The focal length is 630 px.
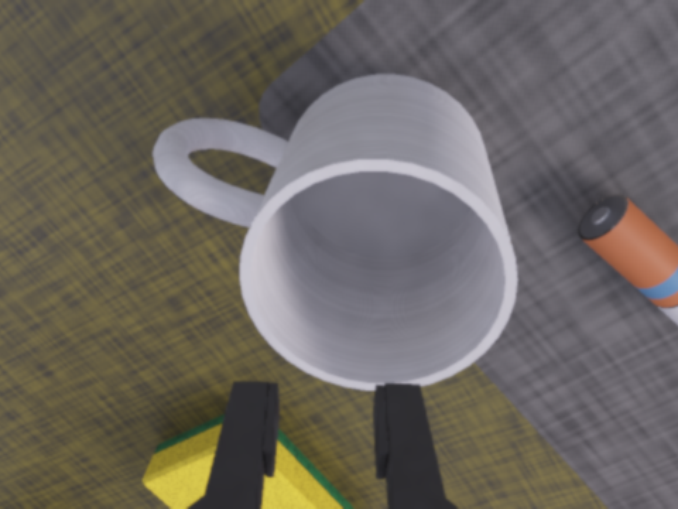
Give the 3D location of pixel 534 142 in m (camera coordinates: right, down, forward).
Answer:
(0.071, -0.040, 0.227)

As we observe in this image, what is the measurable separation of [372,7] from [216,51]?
57mm

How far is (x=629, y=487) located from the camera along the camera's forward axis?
0.313 meters

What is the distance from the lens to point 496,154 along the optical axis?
23.1 centimetres

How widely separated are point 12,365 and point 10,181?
10.5 centimetres

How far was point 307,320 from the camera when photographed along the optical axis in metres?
0.205

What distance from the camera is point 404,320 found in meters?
0.216

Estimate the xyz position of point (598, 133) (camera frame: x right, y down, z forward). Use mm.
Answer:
(92, -43, 224)

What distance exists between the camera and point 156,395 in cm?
31.2

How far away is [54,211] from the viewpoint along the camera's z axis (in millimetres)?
262

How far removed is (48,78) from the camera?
0.232m

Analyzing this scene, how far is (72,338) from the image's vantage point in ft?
0.978

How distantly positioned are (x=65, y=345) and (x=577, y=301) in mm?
235

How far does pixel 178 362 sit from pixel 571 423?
188mm
